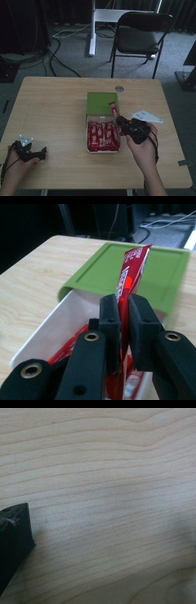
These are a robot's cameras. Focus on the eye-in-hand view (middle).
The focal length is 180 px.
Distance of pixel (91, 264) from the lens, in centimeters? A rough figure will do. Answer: Approx. 27 centimeters.
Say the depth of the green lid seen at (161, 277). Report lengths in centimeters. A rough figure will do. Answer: Approx. 22 centimeters.
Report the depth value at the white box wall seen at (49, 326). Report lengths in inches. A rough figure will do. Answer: Approx. 9 inches.
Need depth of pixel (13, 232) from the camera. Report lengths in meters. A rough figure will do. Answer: Approx. 1.18 meters.
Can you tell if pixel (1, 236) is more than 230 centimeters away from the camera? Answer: Nope.
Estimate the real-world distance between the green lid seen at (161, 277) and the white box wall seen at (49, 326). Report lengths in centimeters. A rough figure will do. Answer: Approx. 15 centimeters.
